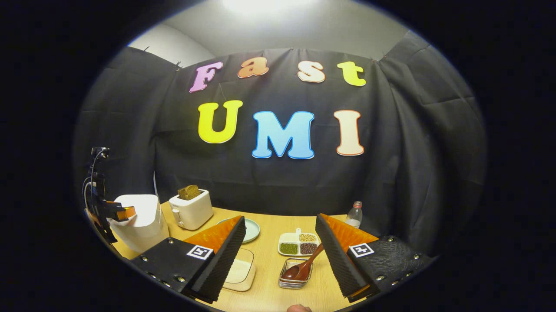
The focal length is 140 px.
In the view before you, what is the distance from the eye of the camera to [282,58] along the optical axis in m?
0.765

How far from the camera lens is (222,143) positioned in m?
0.797

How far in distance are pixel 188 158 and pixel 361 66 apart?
1524 millimetres

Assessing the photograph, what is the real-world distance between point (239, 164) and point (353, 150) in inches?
26.09

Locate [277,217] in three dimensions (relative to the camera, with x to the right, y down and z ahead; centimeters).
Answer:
(-0.7, 35.8, 68.4)

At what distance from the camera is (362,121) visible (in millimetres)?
694

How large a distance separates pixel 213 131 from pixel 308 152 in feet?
1.967

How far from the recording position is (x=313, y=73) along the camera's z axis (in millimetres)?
748

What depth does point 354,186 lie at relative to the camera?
0.697 metres

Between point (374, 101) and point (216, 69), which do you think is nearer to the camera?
point (374, 101)

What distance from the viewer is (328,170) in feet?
2.367

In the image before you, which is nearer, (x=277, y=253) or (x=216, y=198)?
(x=277, y=253)

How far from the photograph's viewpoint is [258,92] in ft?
2.528

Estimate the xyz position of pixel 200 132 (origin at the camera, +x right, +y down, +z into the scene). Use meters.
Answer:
(-0.521, -0.194, 0.800)

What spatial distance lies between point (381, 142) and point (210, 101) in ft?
3.739

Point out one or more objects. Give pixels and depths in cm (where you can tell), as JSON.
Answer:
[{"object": "table", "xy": [269, 277]}, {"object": "wooden spoon", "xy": [304, 266]}, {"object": "wire chopstick holder", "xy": [293, 283]}, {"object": "small bottle", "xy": [355, 215], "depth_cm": 39.0}]

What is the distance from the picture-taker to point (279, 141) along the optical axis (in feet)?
2.481

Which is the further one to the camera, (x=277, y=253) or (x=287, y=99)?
(x=287, y=99)
